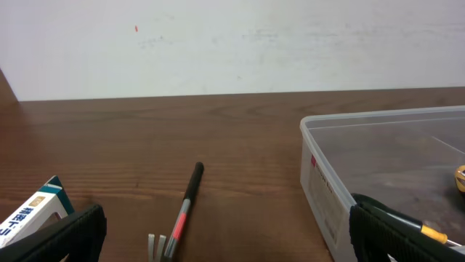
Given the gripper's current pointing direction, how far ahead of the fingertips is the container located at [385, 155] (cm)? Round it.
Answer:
The container located at [385, 155]: 24 centimetres.
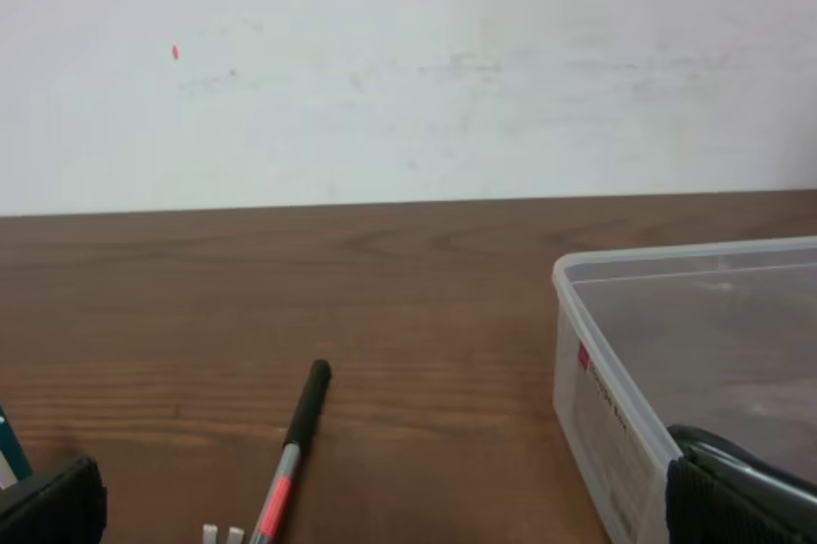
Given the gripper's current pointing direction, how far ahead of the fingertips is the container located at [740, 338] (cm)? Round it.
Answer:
The container located at [740, 338]: 23 centimetres.
